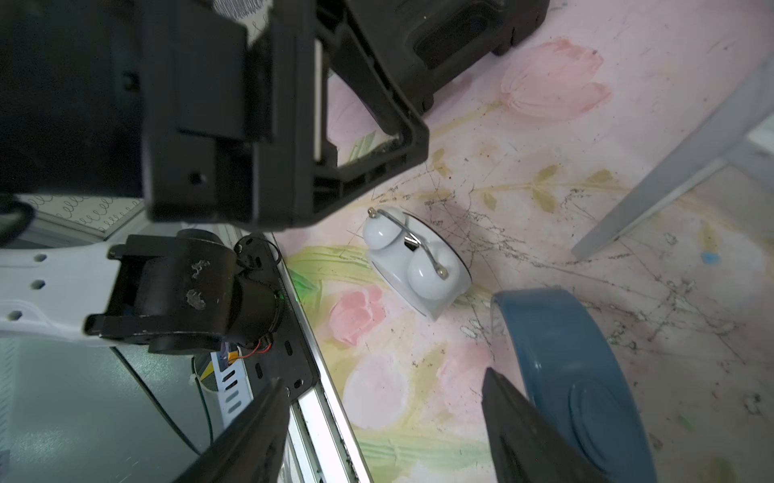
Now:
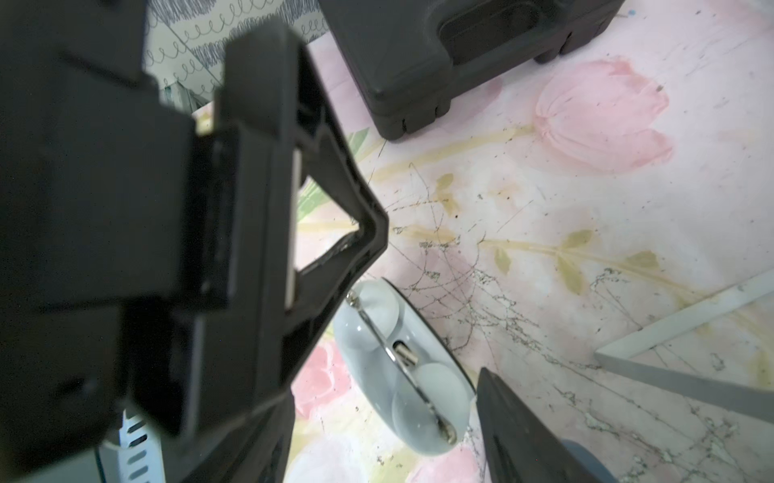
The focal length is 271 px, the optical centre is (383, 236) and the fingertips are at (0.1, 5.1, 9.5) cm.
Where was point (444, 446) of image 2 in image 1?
[443, 284]
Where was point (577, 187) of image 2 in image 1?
[540, 136]
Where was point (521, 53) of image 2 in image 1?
[478, 50]
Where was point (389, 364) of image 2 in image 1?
[404, 248]
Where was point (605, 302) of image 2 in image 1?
[574, 214]
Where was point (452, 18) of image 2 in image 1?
[423, 37]
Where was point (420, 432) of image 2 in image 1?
[422, 277]
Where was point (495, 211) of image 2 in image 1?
[479, 168]
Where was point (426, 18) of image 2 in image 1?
[404, 40]
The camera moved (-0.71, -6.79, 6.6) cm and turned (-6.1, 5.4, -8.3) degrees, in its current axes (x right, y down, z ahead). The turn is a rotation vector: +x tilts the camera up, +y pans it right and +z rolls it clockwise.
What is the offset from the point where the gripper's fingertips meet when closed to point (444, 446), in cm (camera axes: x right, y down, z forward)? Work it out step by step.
In image 1: (443, 284)
Lens distortion: small
Corrected for the turn = (443, 284) rotated by (6.1, -5.4, 8.3) degrees = (411, 260)
Parallax in y = 260 − 446 = -186 px
Pixels from centre = 260 − 236 = 24 px
Depth = (focal length × move down − pixels from centre × move ahead) ÷ parallax = (271 × (-6.79) − 24 × 6.6) ÷ (-186) = (-1840.09 − 158.4) ÷ (-186) = -1998.49 ÷ (-186) = 10.7 cm
Right of the camera ≈ 2.5 cm
Down from the camera ≈ 7.7 cm
From the fingertips = (right, down, depth) − fingertips = (2.5, 7.7, 10.7) − (0.1, 5.1, 9.5) = (2.4, 2.6, 1.2) cm
Between the fingers? no
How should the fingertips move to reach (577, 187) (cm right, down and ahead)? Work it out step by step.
In image 1: (540, 136)
Lens distortion: small, but non-square pixels can throw off triangulation
Depth ≈ 22.4 cm
Right of the camera ≈ 16.1 cm
Down from the camera ≈ -3.8 cm
From the fingertips = (right, down, depth) − fingertips = (16.1, -3.8, 22.4) − (0.1, 5.1, 9.5) = (16.0, -8.9, 12.9) cm
Between the fingers? no
